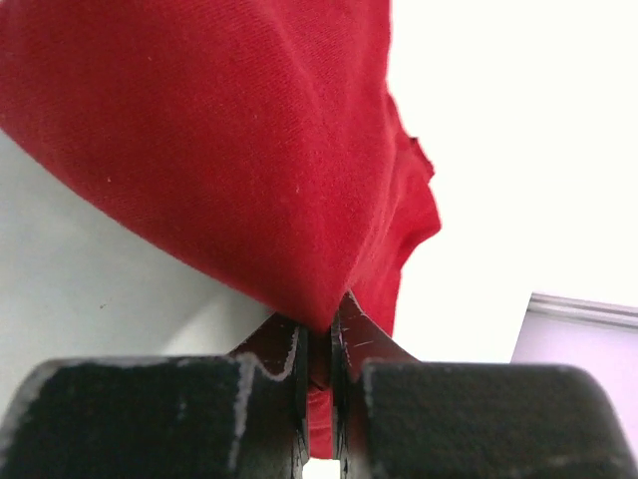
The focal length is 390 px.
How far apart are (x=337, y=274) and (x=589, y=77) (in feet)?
1.643

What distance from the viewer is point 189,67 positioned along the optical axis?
0.100m

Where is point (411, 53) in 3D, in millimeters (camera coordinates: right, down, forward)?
(73, -145, 298)

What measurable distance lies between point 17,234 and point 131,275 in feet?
0.130

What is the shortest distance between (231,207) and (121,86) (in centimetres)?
4.1

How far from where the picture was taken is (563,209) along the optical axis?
0.571 m

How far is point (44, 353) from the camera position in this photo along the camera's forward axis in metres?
0.134

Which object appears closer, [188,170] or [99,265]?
[188,170]

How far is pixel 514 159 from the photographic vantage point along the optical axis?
514 mm

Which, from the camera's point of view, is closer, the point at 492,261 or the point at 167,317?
the point at 167,317

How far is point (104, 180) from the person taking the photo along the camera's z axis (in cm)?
10.5

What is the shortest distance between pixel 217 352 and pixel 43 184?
10.3 centimetres

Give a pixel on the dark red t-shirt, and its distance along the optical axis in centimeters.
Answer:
(219, 150), 10.5 centimeters

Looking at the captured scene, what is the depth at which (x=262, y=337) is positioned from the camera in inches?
3.50

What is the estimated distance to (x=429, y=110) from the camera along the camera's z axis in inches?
12.79

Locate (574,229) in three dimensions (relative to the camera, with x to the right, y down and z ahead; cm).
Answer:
(39.5, -1.7, 58.3)

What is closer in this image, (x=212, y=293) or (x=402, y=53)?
(x=212, y=293)

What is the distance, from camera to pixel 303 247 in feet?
0.370
